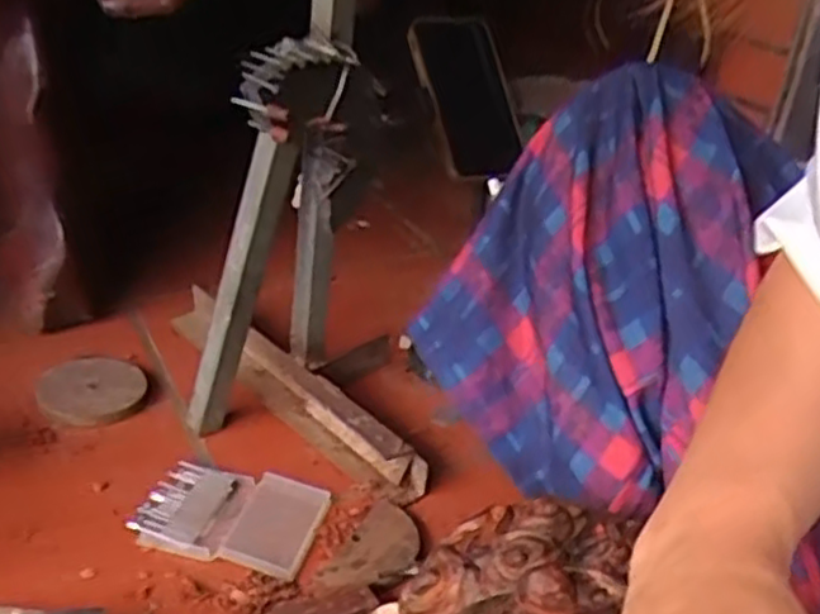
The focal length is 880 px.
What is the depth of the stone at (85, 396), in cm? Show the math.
Edge pixels: (36, 403), (148, 380)
Real size ≈ 10.9 cm
Size in pixels = √((148 - 36)² + (403 - 380)²) = 114 px
Distance = focal length · real size / size in pixels = 880 · 10.9 / 114 = 84.1 cm
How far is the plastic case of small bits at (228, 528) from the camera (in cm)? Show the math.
Edge pixels: (147, 496), (315, 537)
Real size ≈ 14.0 cm
Size in pixels = √((315 - 147)² + (537 - 496)²) = 173 px
Distance = focal length · real size / size in pixels = 880 · 14.0 / 173 = 71.2 cm
